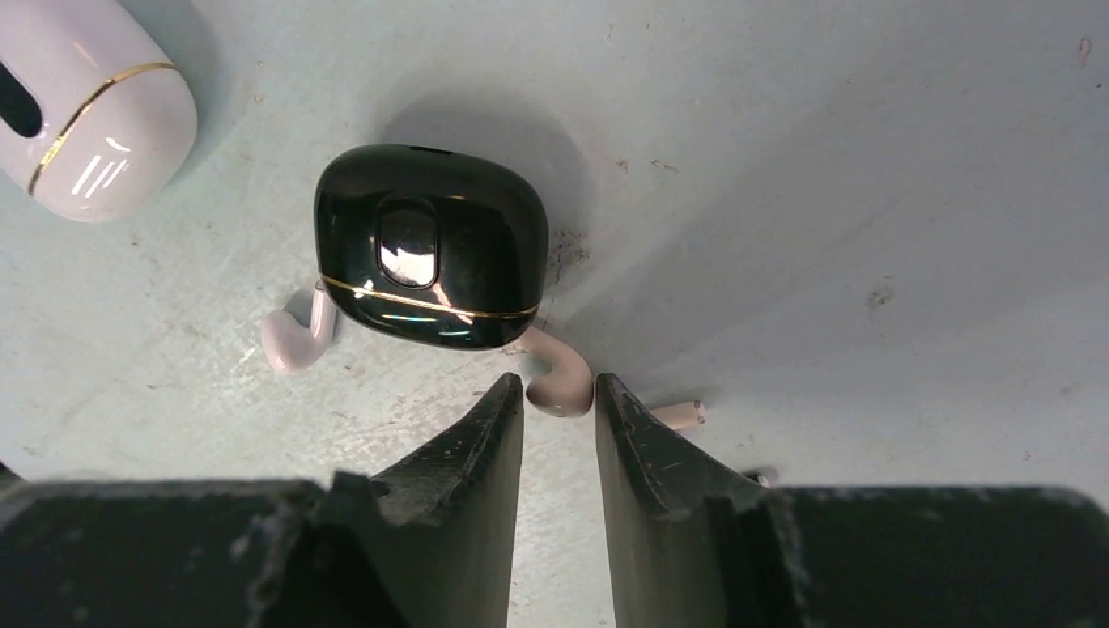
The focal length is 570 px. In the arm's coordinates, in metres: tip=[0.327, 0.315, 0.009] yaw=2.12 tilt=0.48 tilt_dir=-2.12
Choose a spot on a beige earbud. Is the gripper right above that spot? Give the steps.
Beige earbud: pixel (559, 382)
Where the gripper would land: (556, 382)
Error right in the picture ≈ 0.000 m
Error up in the picture ≈ 0.000 m
Picture right, in the arm's axes = (cos(yaw), sin(yaw)) = (cos(2.12), sin(2.12)) = (-0.522, 0.853)
Picture up, in the arm's axes = (-sin(yaw), cos(yaw)) = (-0.853, -0.522)
Move = error right × picture right + error up × picture up = 0.000 × (-0.522, 0.853) + 0.000 × (-0.853, -0.522) = (0.000, 0.000) m
Goal = tip + move = (0.327, 0.315) + (0.000, 0.000) = (0.327, 0.315) m
Length of the move = √(0.000² + 0.000²) = 0.000 m
Lined up (within 0.02 m)? 0.000 < 0.02, so yes
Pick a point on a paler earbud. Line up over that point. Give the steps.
Paler earbud: pixel (296, 336)
Where the gripper would land: (556, 382)
Error right in the picture ≈ -0.074 m
Error up in the picture ≈ 0.008 m
Picture right, in the arm's axes = (cos(yaw), sin(yaw)) = (cos(2.12), sin(2.12)) = (-0.522, 0.853)
Picture up, in the arm's axes = (-sin(yaw), cos(yaw)) = (-0.853, -0.522)
Move = error right × picture right + error up × picture up = -0.074 × (-0.522, 0.853) + 0.008 × (-0.853, -0.522) = (0.032, -0.067) m
Goal = tip + move = (0.327, 0.315) + (0.032, -0.067) = (0.359, 0.248) m
Length of the move = √(0.032² + (-0.067)²) = 0.074 m
Lined up before moving (within 0.02 m)? 0.074 ≥ 0.02, so no
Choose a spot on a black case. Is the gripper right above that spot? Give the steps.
Black case: pixel (432, 249)
Where the gripper would land: (556, 382)
Error right in the picture ≈ -0.021 m
Error up in the picture ≈ 0.042 m
Picture right, in the arm's axes = (cos(yaw), sin(yaw)) = (cos(2.12), sin(2.12)) = (-0.522, 0.853)
Picture up, in the arm's axes = (-sin(yaw), cos(yaw)) = (-0.853, -0.522)
Move = error right × picture right + error up × picture up = -0.021 × (-0.522, 0.853) + 0.042 × (-0.853, -0.522) = (-0.025, -0.040) m
Goal = tip + move = (0.327, 0.315) + (-0.025, -0.040) = (0.302, 0.275) m
Length of the move = √((-0.025)² + (-0.040)²) = 0.047 m
Lined up (within 0.02 m)? 0.047 ≥ 0.02, so no
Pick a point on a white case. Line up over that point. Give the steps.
White case: pixel (85, 110)
Where the gripper would land: (556, 382)
Error right in the picture ≈ -0.097 m
Error up in the picture ≈ 0.069 m
Picture right, in the arm's axes = (cos(yaw), sin(yaw)) = (cos(2.12), sin(2.12)) = (-0.522, 0.853)
Picture up, in the arm's axes = (-sin(yaw), cos(yaw)) = (-0.853, -0.522)
Move = error right × picture right + error up × picture up = -0.097 × (-0.522, 0.853) + 0.069 × (-0.853, -0.522) = (-0.008, -0.119) m
Goal = tip + move = (0.327, 0.315) + (-0.008, -0.119) = (0.319, 0.196) m
Length of the move = √((-0.008)² + (-0.119)²) = 0.119 m
Lined up before moving (within 0.02 m)? 0.119 ≥ 0.02, so no
